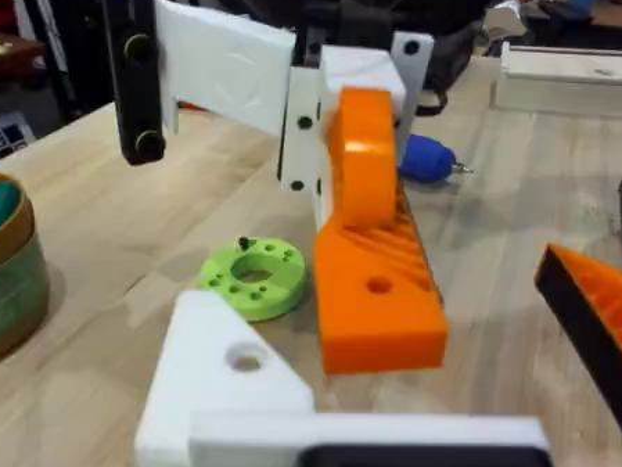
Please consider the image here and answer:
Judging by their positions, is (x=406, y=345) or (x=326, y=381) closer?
(x=406, y=345)

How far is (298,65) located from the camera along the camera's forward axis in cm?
26.2

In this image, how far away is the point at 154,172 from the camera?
23.45 inches

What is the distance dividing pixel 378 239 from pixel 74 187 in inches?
19.21

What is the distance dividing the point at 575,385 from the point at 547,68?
0.506 meters

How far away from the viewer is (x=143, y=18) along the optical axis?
0.303 metres

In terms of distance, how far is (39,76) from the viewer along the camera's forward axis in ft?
11.888

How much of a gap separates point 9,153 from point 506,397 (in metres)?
1.658

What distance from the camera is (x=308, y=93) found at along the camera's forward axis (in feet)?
0.846

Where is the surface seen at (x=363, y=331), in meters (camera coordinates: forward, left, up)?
(0.151, -0.016, -0.029)

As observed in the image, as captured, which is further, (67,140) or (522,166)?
(67,140)

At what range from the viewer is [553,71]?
68.5cm

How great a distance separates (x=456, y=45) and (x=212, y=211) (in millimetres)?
490

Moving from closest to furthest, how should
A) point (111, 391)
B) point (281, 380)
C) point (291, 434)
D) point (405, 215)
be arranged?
point (291, 434) < point (281, 380) < point (405, 215) < point (111, 391)

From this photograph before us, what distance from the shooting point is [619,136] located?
634mm

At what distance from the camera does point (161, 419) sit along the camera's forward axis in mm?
114

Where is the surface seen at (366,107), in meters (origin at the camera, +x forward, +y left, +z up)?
(0.195, -0.021, 0.049)
